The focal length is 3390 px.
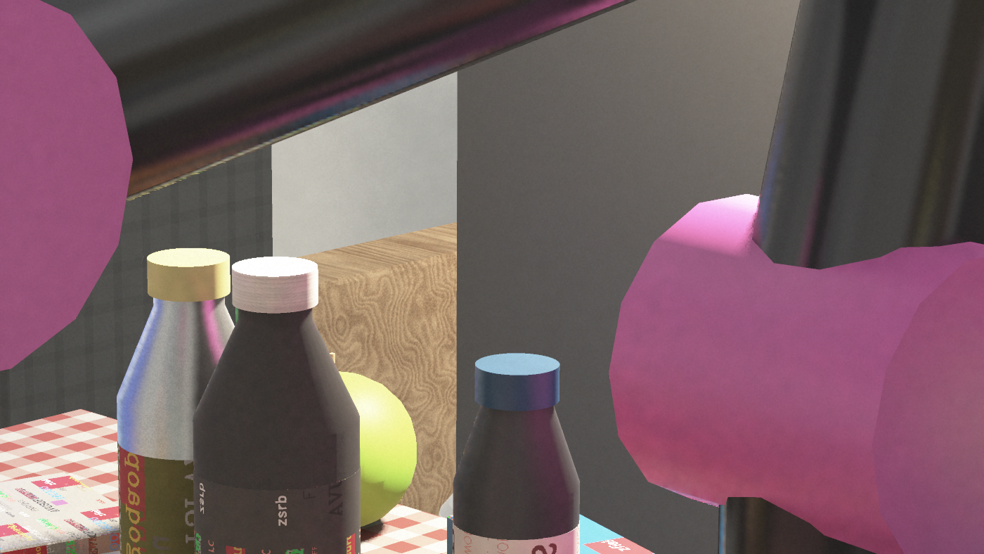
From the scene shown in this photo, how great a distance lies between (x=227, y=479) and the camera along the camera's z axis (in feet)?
3.850

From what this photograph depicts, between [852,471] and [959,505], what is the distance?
0.151ft

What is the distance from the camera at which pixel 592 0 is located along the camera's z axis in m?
1.022

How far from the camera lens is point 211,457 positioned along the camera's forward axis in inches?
46.32

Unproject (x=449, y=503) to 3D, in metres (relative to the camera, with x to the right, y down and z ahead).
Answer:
(-0.028, 0.149, 2.223)

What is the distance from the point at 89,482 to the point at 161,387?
33.7 cm

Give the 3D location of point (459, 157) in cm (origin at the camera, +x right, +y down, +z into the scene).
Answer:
(-1.8, -6.5, 185.0)

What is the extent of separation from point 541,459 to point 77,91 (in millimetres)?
324

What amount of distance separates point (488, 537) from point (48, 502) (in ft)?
0.958

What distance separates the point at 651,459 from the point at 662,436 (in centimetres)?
1.7

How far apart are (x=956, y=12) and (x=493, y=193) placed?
0.768m

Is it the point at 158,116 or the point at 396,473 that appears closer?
the point at 158,116

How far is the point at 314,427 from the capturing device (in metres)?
1.170

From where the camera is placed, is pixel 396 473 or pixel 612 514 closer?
pixel 396 473

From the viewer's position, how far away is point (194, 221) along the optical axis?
3.628 m

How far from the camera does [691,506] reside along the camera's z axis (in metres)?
1.773

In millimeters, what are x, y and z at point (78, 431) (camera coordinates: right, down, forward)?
(-199, 74, 1630)

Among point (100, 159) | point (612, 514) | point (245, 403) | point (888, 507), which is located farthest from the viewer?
point (612, 514)

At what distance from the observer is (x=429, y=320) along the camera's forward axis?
262.8 centimetres

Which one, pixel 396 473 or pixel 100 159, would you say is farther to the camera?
pixel 396 473

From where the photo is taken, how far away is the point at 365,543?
4.802 feet

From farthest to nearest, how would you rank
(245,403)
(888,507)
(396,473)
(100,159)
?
1. (396,473)
2. (245,403)
3. (888,507)
4. (100,159)

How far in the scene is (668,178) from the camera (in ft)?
5.728
